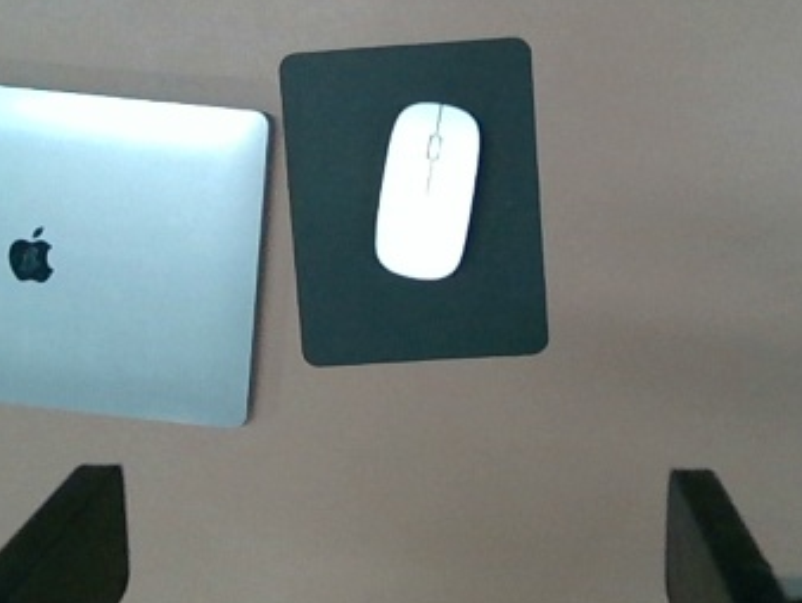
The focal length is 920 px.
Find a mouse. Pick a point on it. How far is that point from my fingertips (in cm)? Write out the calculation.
Where the fingertips would meet: at (395, 517), depth ≈ 16.4 cm
Mouse: at (428, 191), depth ≈ 58.9 cm
Forward = object depth − fingertip depth = 58.9 − 16.4 = 42.5 cm
Right of the fingertips ≈ -0.6 cm
Down from the fingertips ≈ -4.8 cm
Distance = √(forward² + right² + down²) = √(42.5² + (-0.6)² + (-4.8)²) = 42.8 cm
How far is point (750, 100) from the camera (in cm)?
59.7
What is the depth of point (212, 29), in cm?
59.8
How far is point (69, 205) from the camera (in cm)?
59.6
